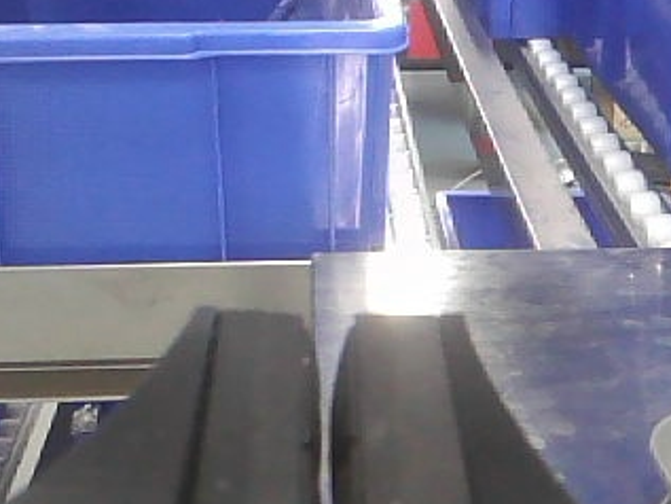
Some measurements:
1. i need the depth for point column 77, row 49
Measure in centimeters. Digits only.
53.9
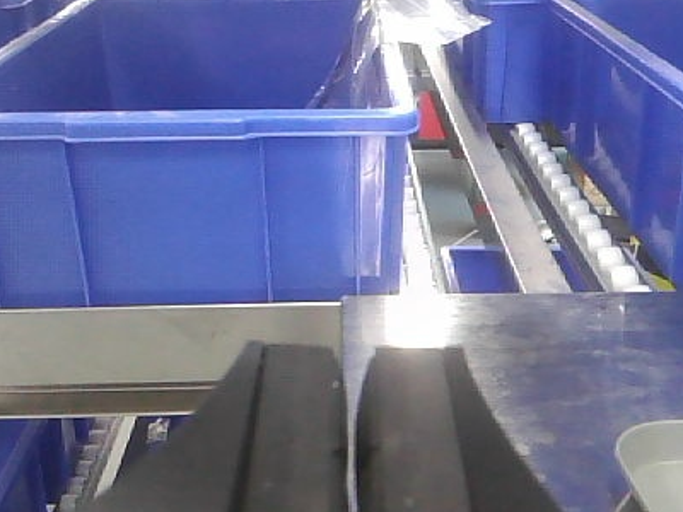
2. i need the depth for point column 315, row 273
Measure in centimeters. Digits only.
61.3
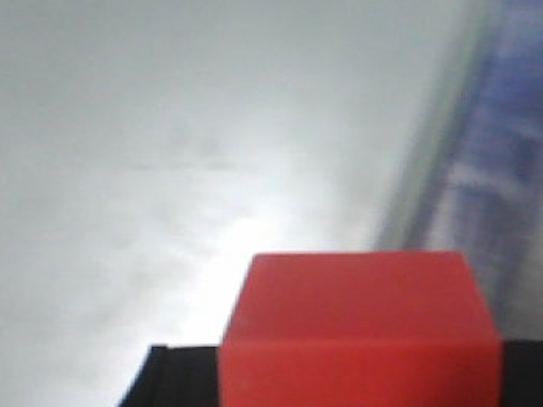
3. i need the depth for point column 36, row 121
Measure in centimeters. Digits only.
22.0
